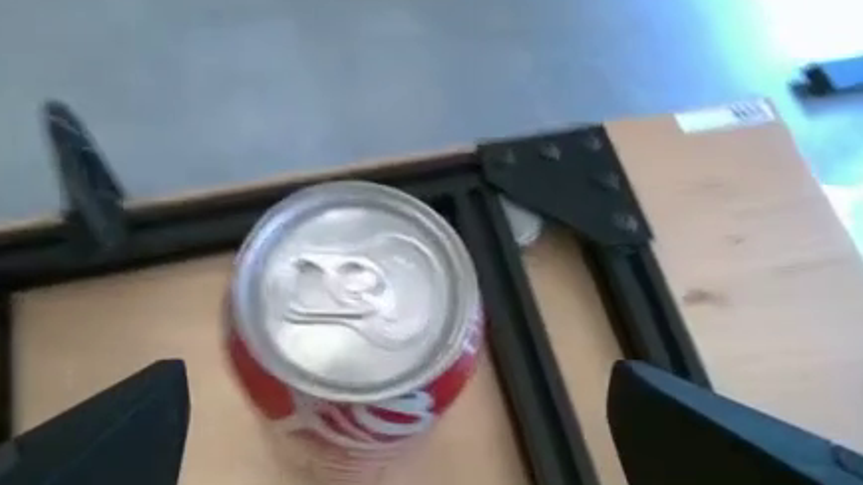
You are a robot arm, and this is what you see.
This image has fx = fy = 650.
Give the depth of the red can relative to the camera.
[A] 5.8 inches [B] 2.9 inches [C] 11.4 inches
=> [A] 5.8 inches
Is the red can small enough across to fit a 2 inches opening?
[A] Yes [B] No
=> [B] No
